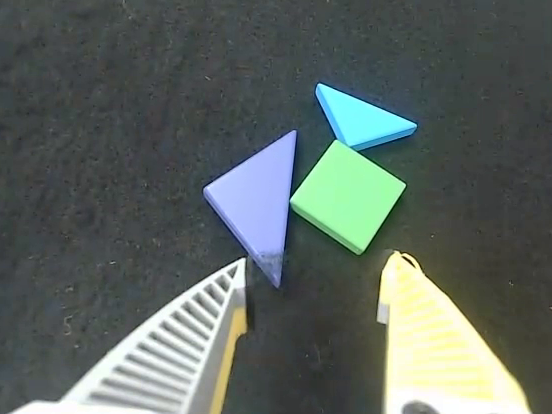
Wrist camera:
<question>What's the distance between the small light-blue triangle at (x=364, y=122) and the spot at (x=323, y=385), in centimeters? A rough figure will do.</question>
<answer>11 cm</answer>
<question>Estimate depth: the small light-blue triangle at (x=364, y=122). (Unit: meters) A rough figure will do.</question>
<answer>0.19 m</answer>
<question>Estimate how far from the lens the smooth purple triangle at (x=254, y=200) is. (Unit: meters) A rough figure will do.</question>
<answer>0.18 m</answer>
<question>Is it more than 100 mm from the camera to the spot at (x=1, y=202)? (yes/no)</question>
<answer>yes</answer>
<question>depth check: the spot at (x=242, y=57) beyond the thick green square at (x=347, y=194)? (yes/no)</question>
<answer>yes</answer>
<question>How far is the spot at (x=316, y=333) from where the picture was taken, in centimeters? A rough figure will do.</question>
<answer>17 cm</answer>
